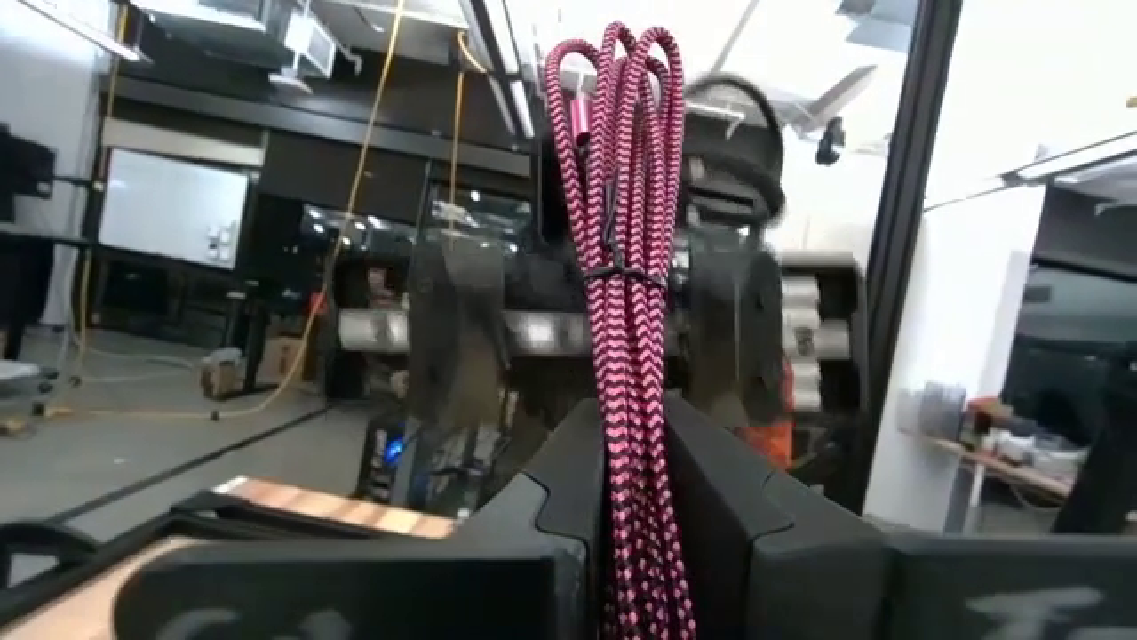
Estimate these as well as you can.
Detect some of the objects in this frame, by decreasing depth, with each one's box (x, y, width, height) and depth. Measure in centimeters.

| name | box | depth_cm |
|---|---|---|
| whiteboard | [98, 149, 151, 121] | 430.2 |
| cardboard box | [258, 336, 46, 48] | 416.9 |
| cardboard box | [199, 363, 41, 37] | 377.1 |

